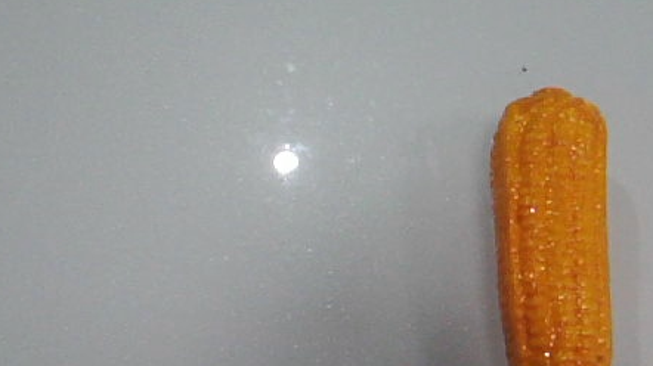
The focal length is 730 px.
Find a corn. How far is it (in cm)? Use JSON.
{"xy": [550, 148], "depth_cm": 27.7}
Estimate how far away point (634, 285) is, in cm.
29.6
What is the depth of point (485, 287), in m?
0.303
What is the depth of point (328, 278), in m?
0.312
